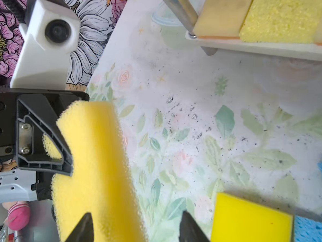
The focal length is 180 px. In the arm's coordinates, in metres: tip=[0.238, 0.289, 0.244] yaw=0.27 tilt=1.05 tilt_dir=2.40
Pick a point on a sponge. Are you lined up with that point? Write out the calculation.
Sponge: pixel (95, 165)
Going straight down, the gripper lands at: (245, 203)
Gap right in the image ≈ -0.024 m
Gap up in the image ≈ 0.026 m
Image right, in the arm's axes = (cos(yaw), sin(yaw)) = (cos(0.27), sin(0.27)) = (0.964, 0.267)
Image up, in the arm's axes = (-sin(yaw), cos(yaw)) = (-0.267, 0.964)
Move = gap right × image right + gap up × image up = -0.024 × (0.964, 0.267) + 0.026 × (-0.267, 0.964) = (-0.030, 0.019) m
Goal = tip + move = (0.238, 0.289) + (-0.030, 0.019) = (0.208, 0.308) m
Distance to move = √((-0.030)² + 0.019²) = 0.036 m
Lined up (within 0.02 m)? 0.036 ≥ 0.02, so no
